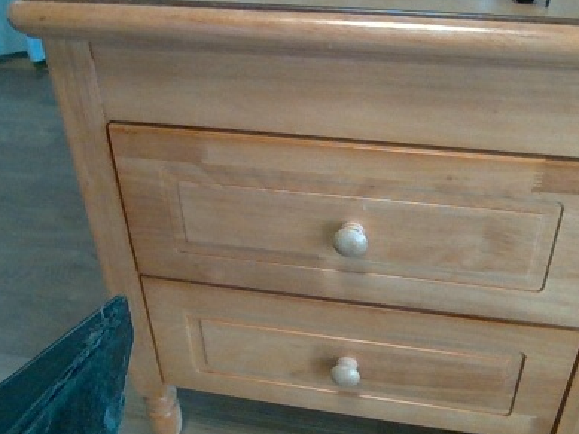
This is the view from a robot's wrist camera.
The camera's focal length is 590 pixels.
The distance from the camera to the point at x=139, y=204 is 48.2 cm.
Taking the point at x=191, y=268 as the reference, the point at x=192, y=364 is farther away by 8.1 cm.
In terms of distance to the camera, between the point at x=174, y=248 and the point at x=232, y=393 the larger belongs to the point at x=232, y=393.
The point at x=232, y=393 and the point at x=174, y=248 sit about 18.3 cm from each other.
